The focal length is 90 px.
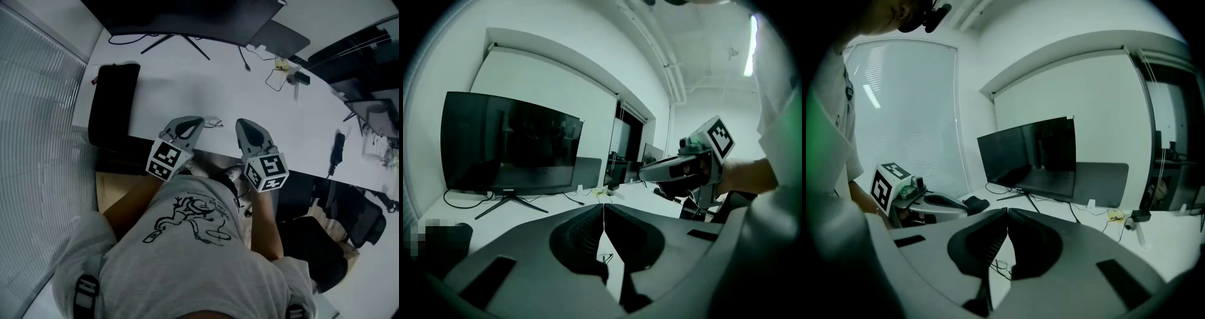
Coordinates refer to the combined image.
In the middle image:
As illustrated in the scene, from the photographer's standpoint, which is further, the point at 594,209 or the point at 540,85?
the point at 540,85

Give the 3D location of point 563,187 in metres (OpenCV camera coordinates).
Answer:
(-0.224, 0.152, 0.482)

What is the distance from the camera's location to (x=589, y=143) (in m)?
0.915

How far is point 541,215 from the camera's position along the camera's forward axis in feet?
1.166

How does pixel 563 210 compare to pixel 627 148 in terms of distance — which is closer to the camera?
pixel 563 210

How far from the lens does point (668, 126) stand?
2.310 meters

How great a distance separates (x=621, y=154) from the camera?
1.546 meters

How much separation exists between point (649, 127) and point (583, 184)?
5.241 ft

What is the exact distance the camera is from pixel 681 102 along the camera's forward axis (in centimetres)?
208.2

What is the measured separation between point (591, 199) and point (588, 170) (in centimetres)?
20.3

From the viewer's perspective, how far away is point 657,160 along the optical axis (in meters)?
1.215

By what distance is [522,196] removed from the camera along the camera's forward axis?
1.390 feet

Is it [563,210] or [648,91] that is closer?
[563,210]

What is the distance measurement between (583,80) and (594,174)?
33.98 inches

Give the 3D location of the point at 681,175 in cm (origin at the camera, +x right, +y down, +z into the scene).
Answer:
(12.5, 2.6, 12.5)

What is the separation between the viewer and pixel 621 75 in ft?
2.625

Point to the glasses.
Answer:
(607,256)

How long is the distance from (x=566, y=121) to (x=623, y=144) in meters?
1.259
